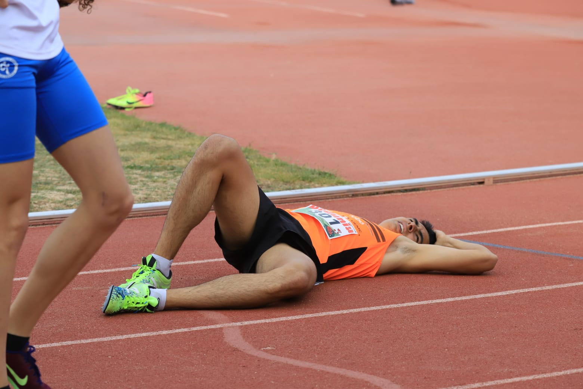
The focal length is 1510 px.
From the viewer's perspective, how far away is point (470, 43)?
124 feet

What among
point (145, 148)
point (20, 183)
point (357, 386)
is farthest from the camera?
point (145, 148)

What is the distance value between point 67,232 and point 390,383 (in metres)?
1.52

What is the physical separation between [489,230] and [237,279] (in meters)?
3.88

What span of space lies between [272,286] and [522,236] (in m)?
3.77

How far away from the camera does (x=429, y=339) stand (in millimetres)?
6750

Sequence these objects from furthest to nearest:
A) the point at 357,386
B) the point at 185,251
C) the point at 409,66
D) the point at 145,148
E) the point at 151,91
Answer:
the point at 409,66 > the point at 151,91 > the point at 145,148 > the point at 185,251 > the point at 357,386

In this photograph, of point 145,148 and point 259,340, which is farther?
point 145,148

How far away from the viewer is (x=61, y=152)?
4.86 meters

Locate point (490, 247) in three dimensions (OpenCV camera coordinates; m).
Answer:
(1.32, 0.35, 9.98)

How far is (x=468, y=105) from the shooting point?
22812 millimetres

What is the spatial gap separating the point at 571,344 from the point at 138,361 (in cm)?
192

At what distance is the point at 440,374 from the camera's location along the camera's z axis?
19.6ft

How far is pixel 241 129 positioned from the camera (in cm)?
1981

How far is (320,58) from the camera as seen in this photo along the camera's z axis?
32875 mm

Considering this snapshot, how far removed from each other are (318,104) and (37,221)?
12.3 metres

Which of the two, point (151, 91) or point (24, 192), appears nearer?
point (24, 192)

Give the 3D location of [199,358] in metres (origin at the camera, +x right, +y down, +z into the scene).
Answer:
(-0.38, 0.68, 6.29)

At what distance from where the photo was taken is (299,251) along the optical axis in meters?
7.62

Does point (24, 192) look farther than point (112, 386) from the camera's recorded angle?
No

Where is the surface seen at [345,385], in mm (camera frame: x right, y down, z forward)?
(208, 730, 5766)

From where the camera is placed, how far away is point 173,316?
7242mm

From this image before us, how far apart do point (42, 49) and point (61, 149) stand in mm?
375
